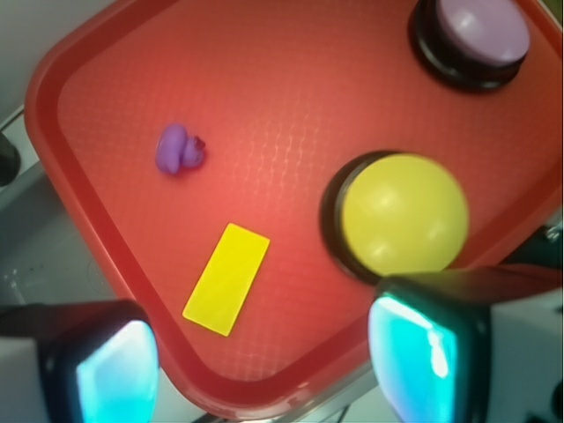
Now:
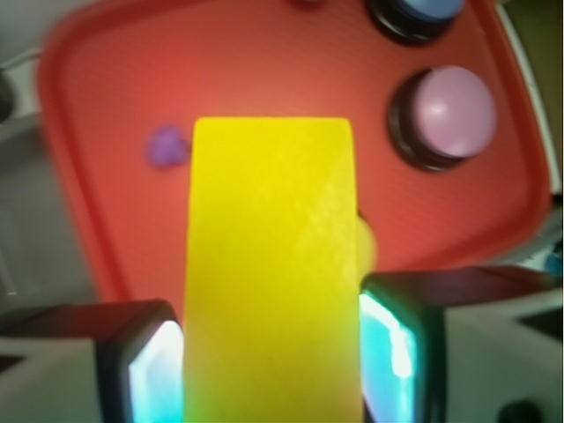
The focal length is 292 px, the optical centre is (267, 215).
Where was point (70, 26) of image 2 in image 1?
[53, 64]
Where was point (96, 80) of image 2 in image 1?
[90, 110]
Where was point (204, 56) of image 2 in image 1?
[193, 51]
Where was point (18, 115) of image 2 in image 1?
[23, 170]
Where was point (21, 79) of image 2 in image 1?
[19, 135]
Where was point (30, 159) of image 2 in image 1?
[42, 212]
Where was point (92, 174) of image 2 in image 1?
[106, 208]
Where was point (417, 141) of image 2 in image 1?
[466, 58]
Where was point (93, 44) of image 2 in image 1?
[80, 76]
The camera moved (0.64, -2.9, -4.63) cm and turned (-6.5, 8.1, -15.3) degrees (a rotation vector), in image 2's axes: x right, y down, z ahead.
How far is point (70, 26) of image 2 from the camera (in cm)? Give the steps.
Match in image 1: (53, 64)
Lens distortion: too large to triangulate
Estimated depth ≈ 21.4 cm
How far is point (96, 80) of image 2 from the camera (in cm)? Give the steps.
Match in image 1: (90, 110)
Lens distortion: too large to triangulate
Estimated depth ≈ 22.9 cm
